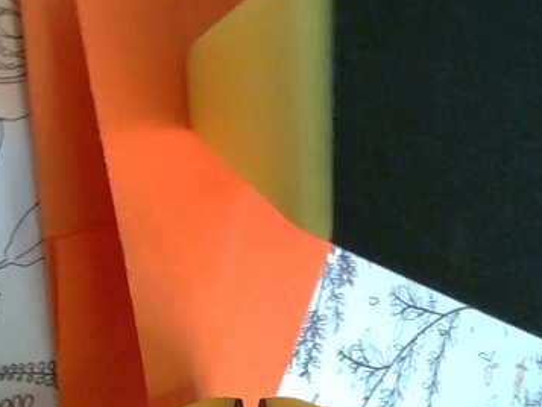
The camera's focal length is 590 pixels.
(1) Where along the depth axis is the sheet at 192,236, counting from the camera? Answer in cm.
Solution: Close to 11.5 centimetres.
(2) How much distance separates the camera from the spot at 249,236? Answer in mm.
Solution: About 131 millimetres from the camera.
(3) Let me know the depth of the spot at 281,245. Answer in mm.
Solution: I'd estimate 140 millimetres.
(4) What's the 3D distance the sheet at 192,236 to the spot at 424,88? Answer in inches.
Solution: My estimate is 2.4 inches.
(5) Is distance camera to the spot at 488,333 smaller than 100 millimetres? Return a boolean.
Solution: False
